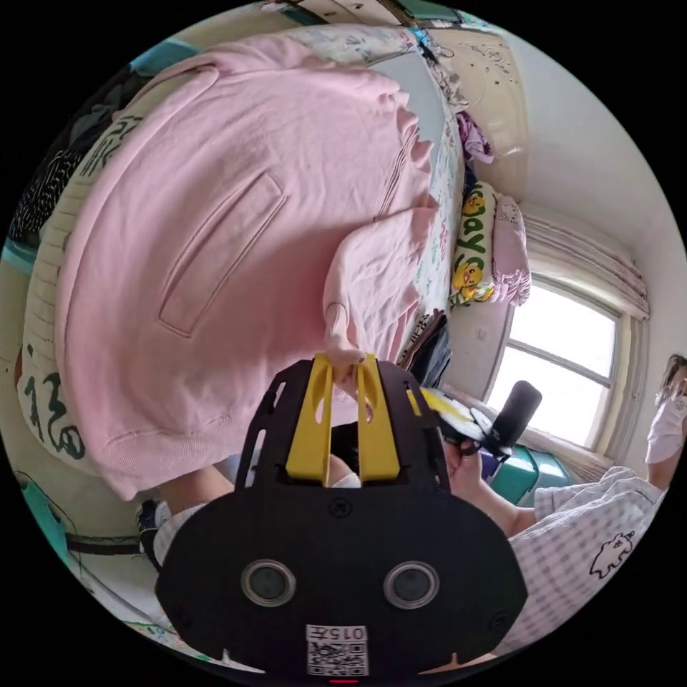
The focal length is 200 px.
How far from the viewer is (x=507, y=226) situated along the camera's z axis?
3.351 feet

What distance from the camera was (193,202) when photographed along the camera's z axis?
0.350ft

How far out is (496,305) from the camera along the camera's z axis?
5.185 feet

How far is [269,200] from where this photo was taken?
15.6 cm

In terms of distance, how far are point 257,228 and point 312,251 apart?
7.9 cm

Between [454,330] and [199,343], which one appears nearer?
[199,343]

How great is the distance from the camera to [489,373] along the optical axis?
1578mm

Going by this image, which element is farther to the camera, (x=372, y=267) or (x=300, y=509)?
(x=372, y=267)

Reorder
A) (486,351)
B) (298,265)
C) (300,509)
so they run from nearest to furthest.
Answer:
(300,509) → (298,265) → (486,351)

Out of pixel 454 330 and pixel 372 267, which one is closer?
pixel 372 267

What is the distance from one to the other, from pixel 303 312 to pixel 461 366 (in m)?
1.852

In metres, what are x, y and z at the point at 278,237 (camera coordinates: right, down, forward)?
(-0.071, -0.114, 0.178)

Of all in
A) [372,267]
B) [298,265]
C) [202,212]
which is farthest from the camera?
[372,267]

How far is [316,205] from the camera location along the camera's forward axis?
8.18 inches

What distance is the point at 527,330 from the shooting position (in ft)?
5.261

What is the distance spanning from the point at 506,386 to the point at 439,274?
1575 mm

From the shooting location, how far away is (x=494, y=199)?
1.092 m

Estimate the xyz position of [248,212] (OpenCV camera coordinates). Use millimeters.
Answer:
(-91, -126, 146)

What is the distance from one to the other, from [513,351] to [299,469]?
2.374 m

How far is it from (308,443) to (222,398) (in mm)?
151

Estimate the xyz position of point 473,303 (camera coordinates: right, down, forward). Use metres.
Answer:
(1.221, -0.453, 1.698)

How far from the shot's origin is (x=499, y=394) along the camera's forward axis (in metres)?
1.693

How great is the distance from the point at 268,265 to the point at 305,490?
191 mm
